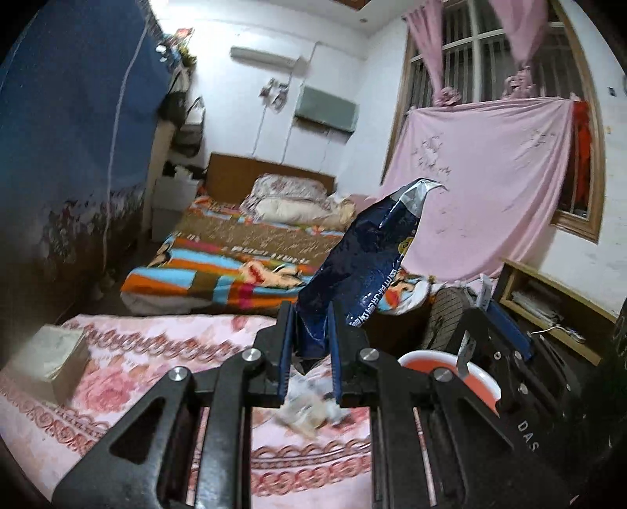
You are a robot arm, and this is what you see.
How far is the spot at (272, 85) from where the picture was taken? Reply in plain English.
Depth: 2.20m.
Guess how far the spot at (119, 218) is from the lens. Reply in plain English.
1.05m or so.
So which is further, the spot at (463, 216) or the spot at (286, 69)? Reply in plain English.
It's the spot at (286, 69).
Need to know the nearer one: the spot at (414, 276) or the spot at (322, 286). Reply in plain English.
The spot at (322, 286) sits closer.
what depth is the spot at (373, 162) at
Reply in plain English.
It's roughly 2.12m from the lens.
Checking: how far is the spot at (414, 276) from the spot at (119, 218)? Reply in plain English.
The distance is about 1.69m.
